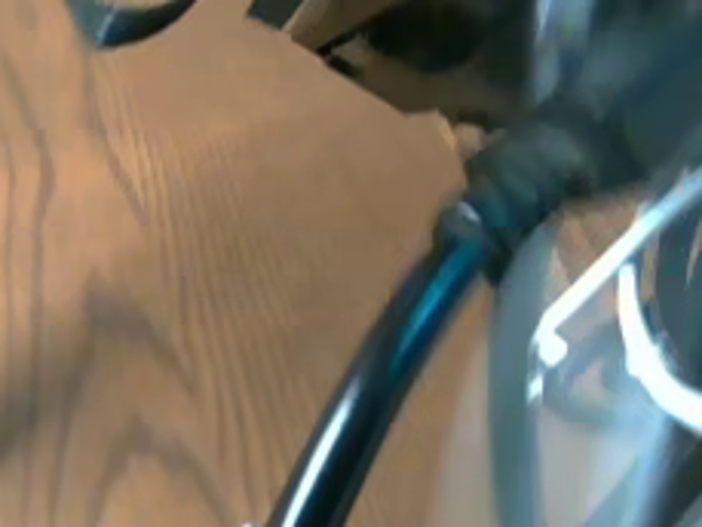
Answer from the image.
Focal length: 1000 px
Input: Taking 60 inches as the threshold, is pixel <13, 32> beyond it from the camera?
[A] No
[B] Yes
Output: [A]
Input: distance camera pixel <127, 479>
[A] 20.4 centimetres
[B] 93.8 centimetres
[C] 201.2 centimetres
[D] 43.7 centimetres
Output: [D]
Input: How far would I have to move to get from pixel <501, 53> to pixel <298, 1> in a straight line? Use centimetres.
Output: 3.1 centimetres
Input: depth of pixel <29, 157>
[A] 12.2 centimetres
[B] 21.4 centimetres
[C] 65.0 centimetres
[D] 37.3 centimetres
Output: [C]
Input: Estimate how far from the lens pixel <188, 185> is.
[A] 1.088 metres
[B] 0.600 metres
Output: [B]
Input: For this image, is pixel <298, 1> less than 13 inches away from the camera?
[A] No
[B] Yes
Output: [B]
